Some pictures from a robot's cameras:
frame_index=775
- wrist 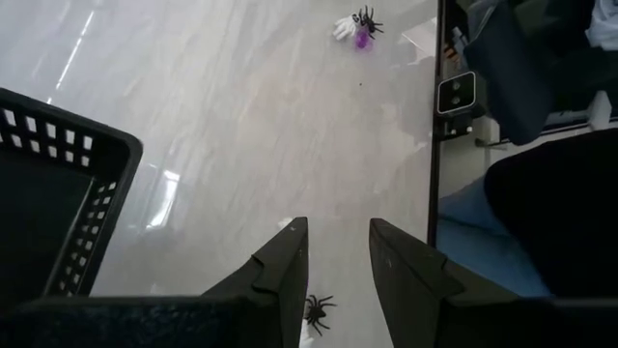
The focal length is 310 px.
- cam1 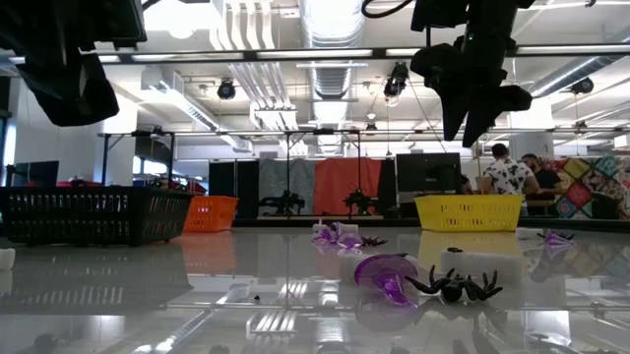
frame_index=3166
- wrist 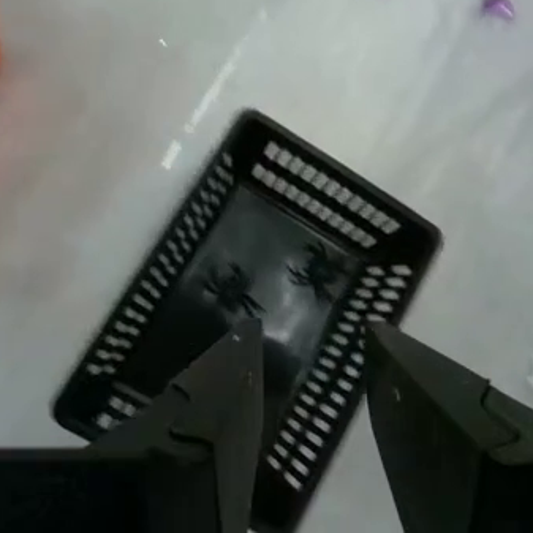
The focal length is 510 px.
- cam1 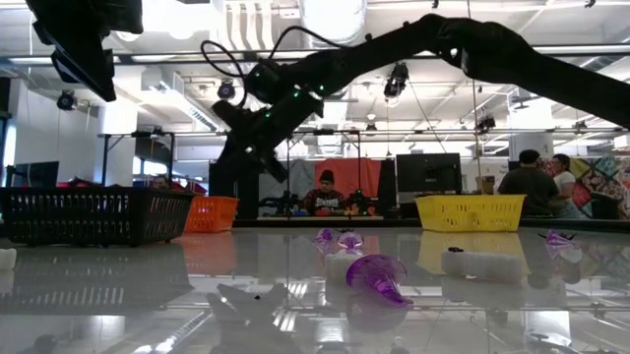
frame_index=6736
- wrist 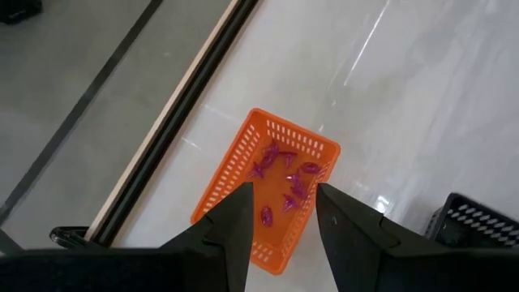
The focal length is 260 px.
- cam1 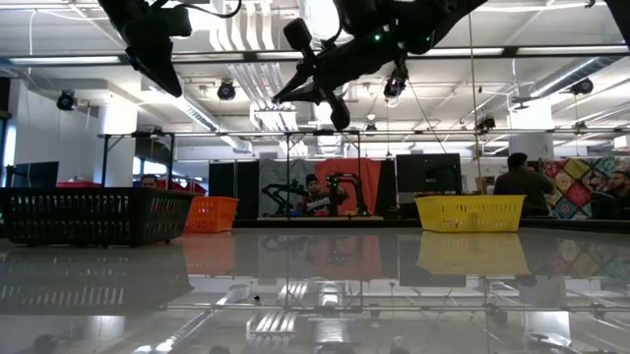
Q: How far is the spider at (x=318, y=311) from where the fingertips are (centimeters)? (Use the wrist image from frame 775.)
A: Approx. 15.8 centimeters
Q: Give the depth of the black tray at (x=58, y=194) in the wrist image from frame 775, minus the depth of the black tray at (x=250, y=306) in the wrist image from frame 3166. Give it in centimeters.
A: -10.6 centimeters
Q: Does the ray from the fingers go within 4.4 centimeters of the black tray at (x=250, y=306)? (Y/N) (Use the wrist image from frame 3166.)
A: N
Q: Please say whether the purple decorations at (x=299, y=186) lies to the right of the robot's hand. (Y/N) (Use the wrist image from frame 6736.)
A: Y
